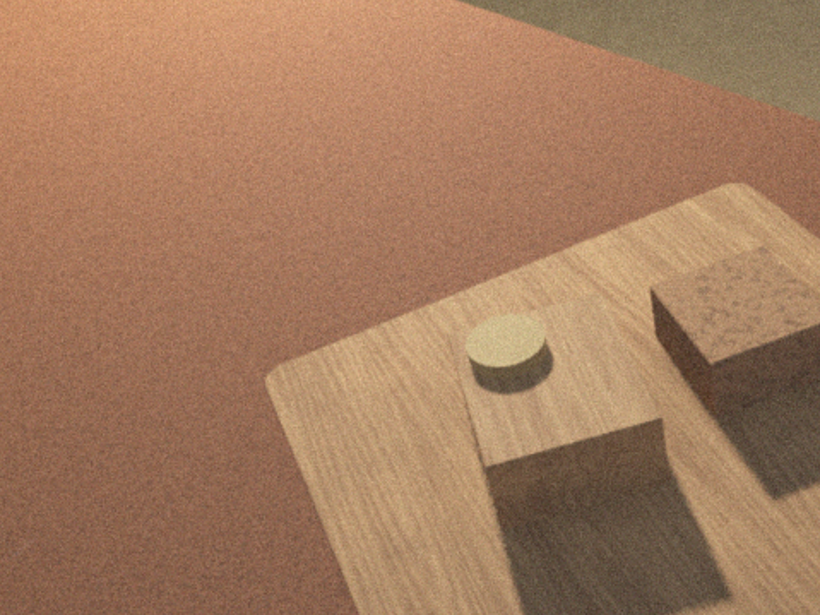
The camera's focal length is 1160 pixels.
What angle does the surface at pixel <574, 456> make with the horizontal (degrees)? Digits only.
90

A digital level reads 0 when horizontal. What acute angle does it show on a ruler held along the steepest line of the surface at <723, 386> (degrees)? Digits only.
89

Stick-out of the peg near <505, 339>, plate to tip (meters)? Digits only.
0.007

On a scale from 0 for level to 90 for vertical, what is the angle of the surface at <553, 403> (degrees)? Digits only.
0

